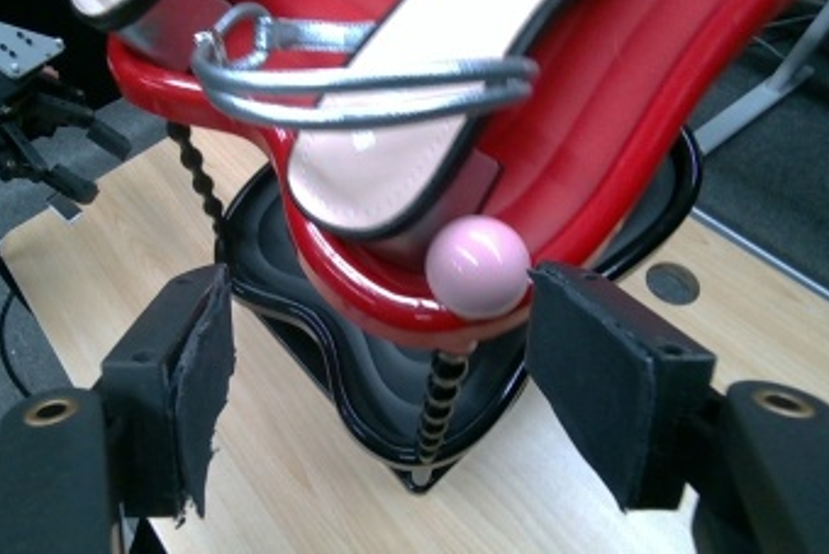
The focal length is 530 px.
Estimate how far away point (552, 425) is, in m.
0.456
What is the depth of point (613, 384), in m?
0.074
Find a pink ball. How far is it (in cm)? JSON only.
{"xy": [476, 257], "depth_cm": 15.1}
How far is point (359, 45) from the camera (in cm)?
17.5
